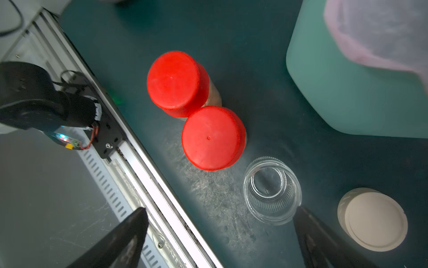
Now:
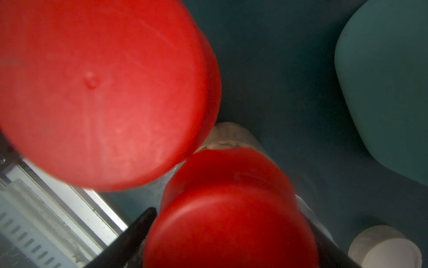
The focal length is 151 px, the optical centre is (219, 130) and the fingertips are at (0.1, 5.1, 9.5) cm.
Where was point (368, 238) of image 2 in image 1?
[348, 196]
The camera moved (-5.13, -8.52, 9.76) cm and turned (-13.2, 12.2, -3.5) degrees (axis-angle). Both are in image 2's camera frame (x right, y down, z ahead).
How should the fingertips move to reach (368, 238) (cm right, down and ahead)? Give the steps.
Same point in image 1: (348, 196)
Lens distortion: small
Corrected for the turn = (348, 196) rotated by (13.2, -12.2, 3.5) degrees = (292, 157)
Shift in y = 157 - 238 = -81 px
Pixels from centre = 157 - 130 = 27 px
Depth = (focal length * move down - pixels from centre * move ahead) / shift = (151 * (-8.52) - 27 * 9.76) / (-81) = (-1286.52 - 263.52) / (-81) = -1550.04 / (-81) = 19.1 cm
Right of the camera ≈ 19.0 cm
Down from the camera ≈ 12.9 cm
Offset = (right, down, depth) - fingertips = (19.0, 12.9, 19.1) - (0.1, 5.1, 9.5) = (18.9, 7.8, 9.6) cm
Would closing now pinch that exact spot? no
